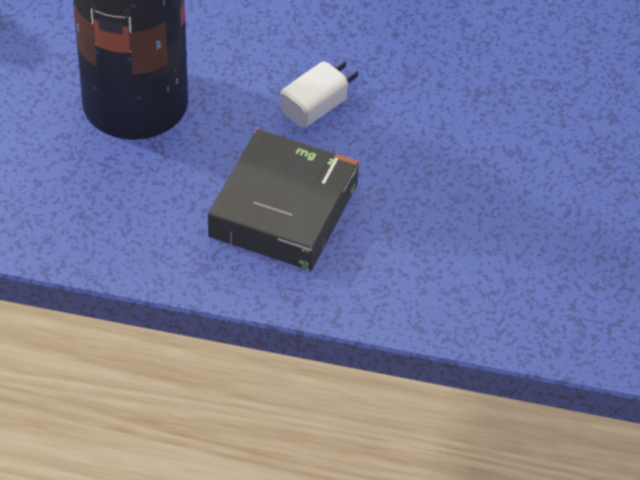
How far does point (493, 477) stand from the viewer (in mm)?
2387

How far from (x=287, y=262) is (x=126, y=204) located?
0.402ft

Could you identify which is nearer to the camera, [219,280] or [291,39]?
[219,280]

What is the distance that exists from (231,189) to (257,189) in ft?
0.058

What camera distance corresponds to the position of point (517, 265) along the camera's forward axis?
5.225 ft

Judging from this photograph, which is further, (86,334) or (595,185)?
(86,334)

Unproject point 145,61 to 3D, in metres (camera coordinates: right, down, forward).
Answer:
(-0.119, -0.121, 1.599)

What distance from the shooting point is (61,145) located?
165.4 cm

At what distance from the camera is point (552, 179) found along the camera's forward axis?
164.2 centimetres

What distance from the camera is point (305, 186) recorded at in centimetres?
159.9

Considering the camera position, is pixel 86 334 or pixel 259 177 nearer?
pixel 259 177

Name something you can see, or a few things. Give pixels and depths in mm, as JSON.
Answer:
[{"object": "box", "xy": [283, 199], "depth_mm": 1592}]

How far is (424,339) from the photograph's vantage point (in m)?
1.552

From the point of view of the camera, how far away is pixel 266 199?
1.591 metres

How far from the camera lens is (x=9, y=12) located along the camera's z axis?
5.694 ft

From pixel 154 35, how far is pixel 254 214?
0.138m

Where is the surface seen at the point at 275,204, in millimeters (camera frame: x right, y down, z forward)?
(-30, -24, 1589)

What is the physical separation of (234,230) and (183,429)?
0.860 meters
